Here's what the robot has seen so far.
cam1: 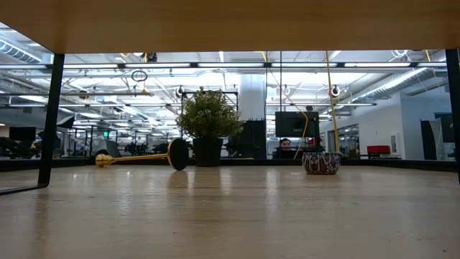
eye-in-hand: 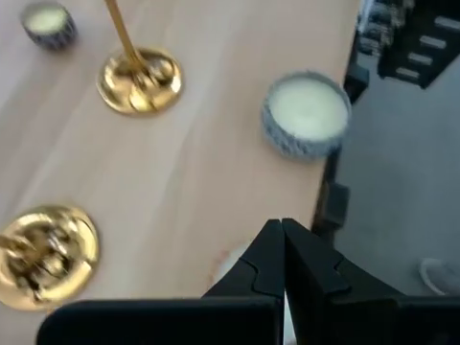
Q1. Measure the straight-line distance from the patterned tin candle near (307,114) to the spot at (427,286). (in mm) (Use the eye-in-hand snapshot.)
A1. Somewhere around 1222 mm.

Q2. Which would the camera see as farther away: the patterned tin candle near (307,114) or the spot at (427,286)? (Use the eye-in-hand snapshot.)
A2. The spot at (427,286) sits farther back.

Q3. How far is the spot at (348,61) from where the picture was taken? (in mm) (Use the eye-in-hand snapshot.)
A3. It's about 272 mm away.

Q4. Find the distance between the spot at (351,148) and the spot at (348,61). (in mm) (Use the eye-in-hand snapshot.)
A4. I'd say 1133 mm.

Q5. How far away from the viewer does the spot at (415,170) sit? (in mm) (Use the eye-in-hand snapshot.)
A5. That's 1290 mm.

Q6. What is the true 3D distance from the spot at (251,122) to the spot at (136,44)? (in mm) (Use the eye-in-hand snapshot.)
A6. 125 mm

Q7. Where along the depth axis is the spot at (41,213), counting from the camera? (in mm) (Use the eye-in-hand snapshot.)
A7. It's 208 mm away.

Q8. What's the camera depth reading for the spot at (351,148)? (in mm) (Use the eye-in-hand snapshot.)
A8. It's roughly 1322 mm from the lens.

